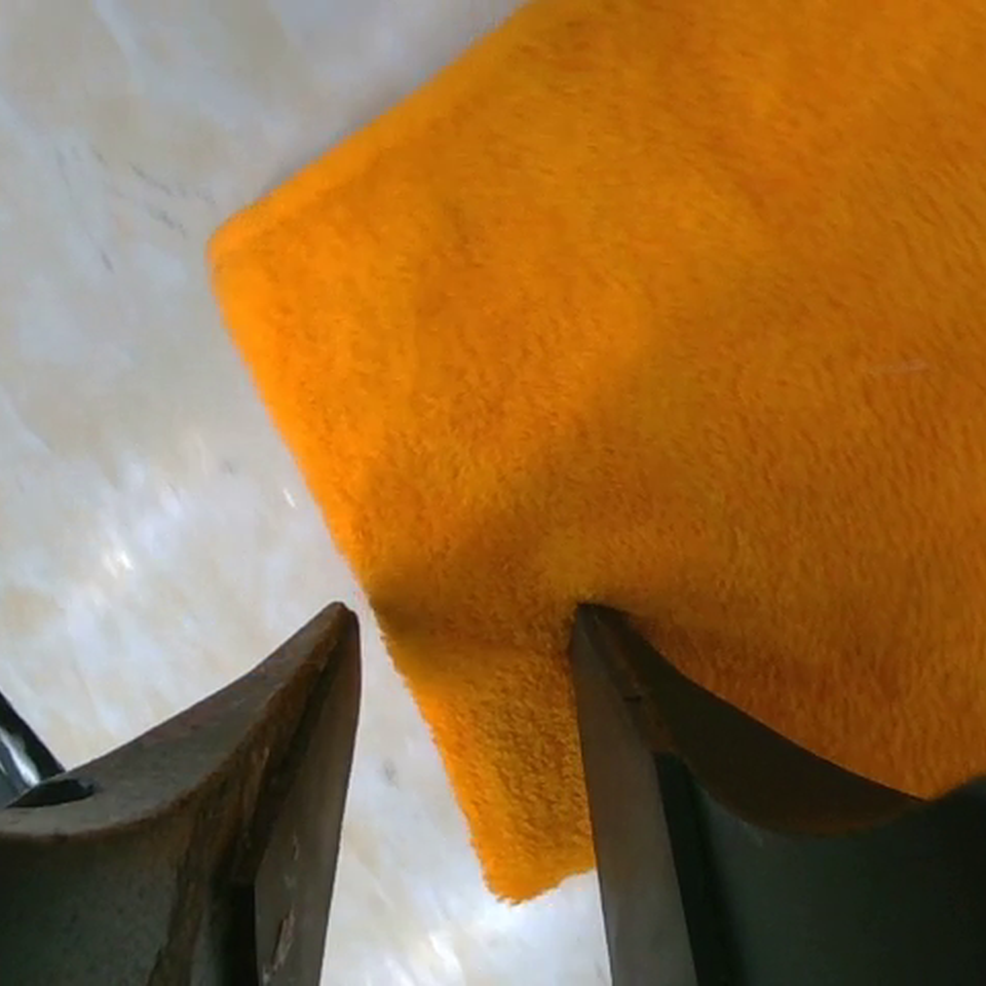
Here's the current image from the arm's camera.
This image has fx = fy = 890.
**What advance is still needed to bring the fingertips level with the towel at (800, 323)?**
1.4 centimetres

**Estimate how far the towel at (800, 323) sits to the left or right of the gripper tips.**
right by 4.5 centimetres

